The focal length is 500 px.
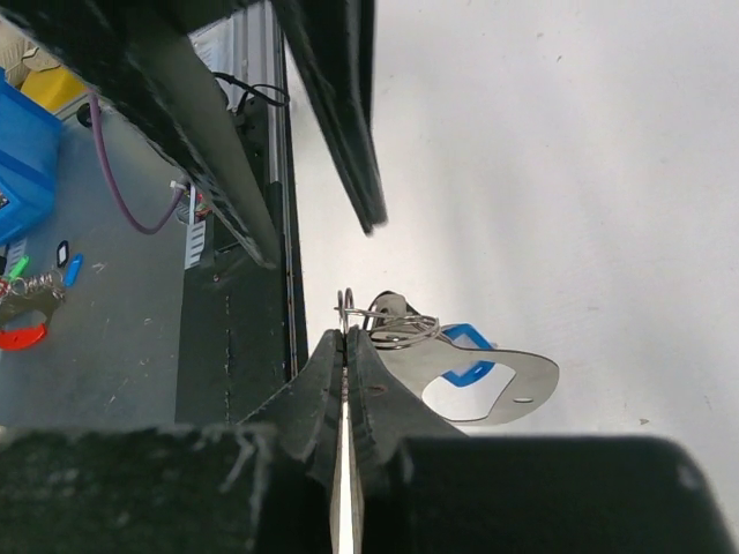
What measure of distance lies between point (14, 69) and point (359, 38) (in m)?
2.51

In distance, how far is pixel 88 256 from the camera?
643 millimetres

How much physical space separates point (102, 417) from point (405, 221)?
15.10 inches

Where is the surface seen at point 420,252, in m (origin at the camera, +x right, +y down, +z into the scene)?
(0.043, -0.021, 0.424)

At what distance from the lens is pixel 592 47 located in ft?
1.39

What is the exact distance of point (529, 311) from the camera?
1.199 feet

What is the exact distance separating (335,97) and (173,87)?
0.127 feet

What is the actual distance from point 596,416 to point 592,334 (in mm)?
54

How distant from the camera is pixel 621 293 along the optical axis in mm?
342

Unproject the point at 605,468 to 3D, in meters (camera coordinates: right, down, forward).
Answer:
(0.015, 0.012, 0.032)

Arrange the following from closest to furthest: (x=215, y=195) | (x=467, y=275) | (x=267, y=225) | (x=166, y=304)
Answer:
(x=215, y=195) < (x=267, y=225) < (x=467, y=275) < (x=166, y=304)

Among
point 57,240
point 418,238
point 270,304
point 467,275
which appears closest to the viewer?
point 467,275

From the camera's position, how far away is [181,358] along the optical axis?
49.9 cm

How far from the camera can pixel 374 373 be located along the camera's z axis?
0.349 ft

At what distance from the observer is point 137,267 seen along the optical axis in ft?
1.93

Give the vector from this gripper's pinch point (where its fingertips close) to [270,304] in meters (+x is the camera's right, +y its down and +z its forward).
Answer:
(-0.088, 0.007, 0.325)

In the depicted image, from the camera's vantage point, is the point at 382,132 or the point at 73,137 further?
the point at 73,137

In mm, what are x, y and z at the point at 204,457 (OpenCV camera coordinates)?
(-11, 12, 32)

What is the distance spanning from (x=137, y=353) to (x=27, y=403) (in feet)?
0.62

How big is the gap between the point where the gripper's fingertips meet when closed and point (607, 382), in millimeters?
244

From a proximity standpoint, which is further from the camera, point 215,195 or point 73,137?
point 73,137

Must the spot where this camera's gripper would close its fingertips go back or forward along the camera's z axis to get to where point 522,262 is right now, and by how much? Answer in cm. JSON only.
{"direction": "forward", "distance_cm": 23.2}

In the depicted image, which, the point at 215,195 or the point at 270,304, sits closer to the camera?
the point at 215,195

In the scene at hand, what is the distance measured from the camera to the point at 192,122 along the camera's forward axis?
0.389 ft

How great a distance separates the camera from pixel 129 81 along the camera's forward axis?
106 mm

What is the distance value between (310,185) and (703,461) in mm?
391

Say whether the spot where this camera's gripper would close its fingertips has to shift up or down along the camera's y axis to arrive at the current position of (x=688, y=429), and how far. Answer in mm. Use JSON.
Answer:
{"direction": "down", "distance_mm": 71}
